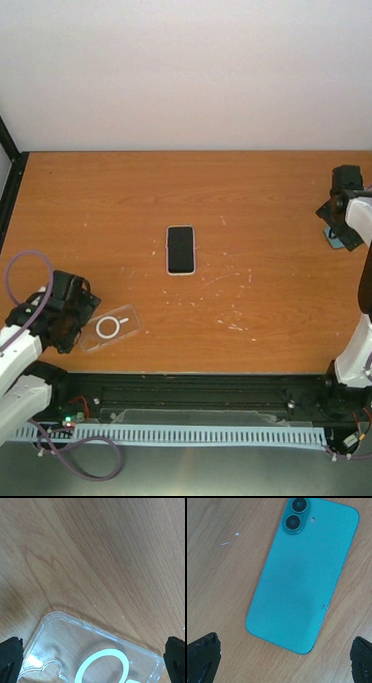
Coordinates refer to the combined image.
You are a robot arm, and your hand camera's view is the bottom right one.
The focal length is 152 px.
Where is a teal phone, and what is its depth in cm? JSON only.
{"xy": [301, 575], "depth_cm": 14.7}
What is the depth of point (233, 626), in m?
0.160
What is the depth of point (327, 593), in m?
0.142
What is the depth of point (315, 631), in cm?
14.2
